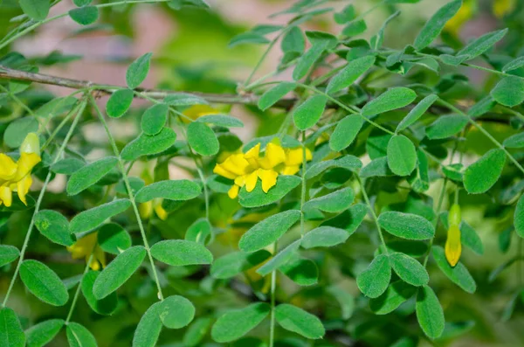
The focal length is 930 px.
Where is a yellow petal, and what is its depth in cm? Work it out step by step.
Pixel: (453, 246)
Edges: (452, 266), (454, 225)
Size in pixels = sqrt((454 - 452)**2 + (266 - 225)**2) = 41 px
True size ~ 1.3 cm
Depth = focal length * true size / size in pixels = 930 * 1.3 / 41 = 29.5 cm
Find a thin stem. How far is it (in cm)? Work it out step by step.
Pixel: (129, 194)
Edges: (91, 96), (162, 299)
Size in pixels = sqrt((162 - 91)**2 + (299 - 96)**2) = 215 px
True size ~ 7.0 cm
Depth = focal length * true size / size in pixels = 930 * 7.0 / 215 = 30.3 cm
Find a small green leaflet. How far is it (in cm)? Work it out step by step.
Pixel: (168, 190)
Edges: (134, 196), (200, 188)
Size in pixels = sqrt((200 - 134)**2 + (196 - 188)**2) = 66 px
True size ~ 2.1 cm
Depth = focal length * true size / size in pixels = 930 * 2.1 / 66 = 29.6 cm
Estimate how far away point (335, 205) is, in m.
0.280
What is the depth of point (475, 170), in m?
0.296
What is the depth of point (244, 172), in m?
0.294
